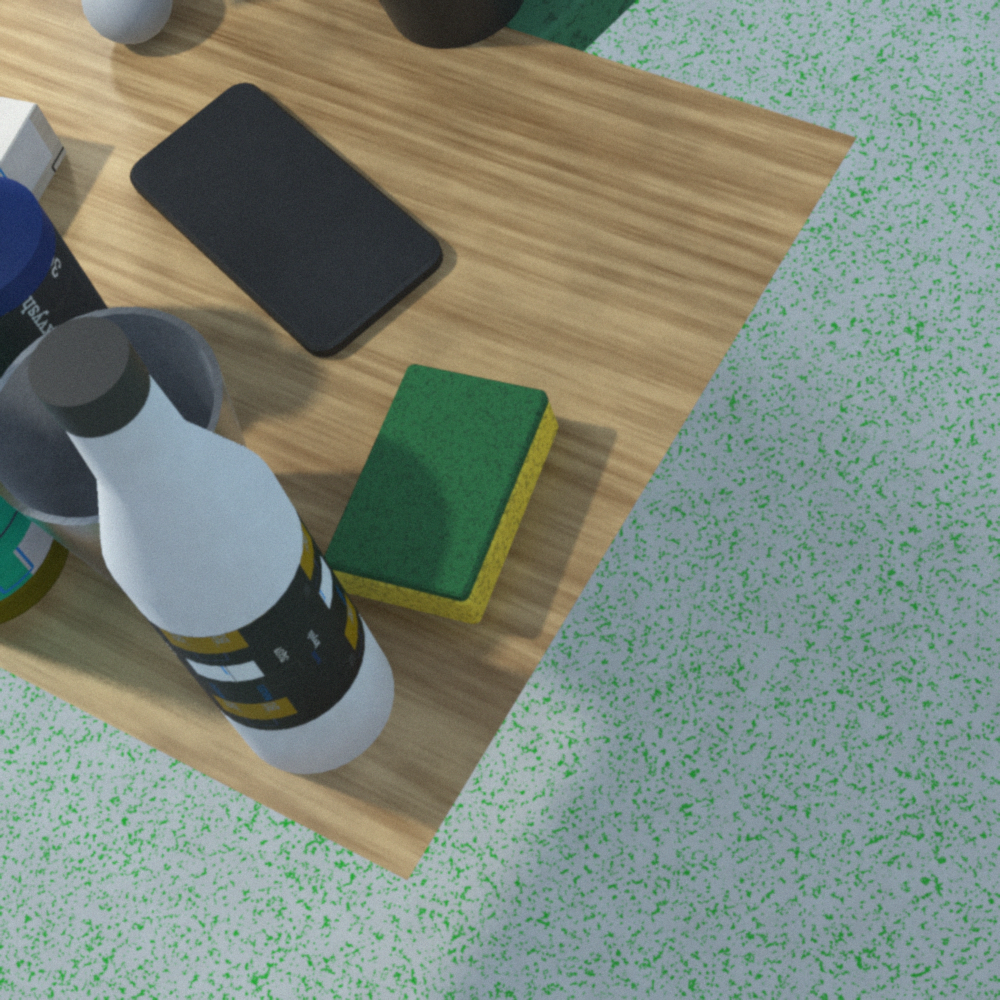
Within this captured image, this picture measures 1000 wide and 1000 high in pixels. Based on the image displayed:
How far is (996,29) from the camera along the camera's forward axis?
1.896m

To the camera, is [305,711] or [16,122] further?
[16,122]

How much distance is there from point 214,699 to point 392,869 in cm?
8.7

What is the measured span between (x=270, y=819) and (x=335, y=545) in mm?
909

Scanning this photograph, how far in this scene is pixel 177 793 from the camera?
1702mm

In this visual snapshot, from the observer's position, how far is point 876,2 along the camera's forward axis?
1.941 metres

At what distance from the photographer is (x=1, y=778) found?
1.744 meters

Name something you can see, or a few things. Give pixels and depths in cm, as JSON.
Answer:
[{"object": "phone", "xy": [286, 219], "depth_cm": 90.7}]

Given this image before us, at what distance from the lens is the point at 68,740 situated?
1.747 m

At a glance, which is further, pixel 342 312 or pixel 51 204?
pixel 51 204

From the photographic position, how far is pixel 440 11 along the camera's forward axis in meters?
0.919

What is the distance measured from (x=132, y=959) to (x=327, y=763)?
92.3 cm

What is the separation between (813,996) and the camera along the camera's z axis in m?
1.514

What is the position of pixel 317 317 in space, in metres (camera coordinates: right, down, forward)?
(-0.074, -0.074, 0.878)

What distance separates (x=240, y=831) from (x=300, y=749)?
931 millimetres

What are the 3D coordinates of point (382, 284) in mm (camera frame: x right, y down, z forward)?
(-48, -88, 879)

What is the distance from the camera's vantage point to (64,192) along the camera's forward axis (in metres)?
0.954

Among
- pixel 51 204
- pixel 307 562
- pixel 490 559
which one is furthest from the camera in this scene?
pixel 51 204
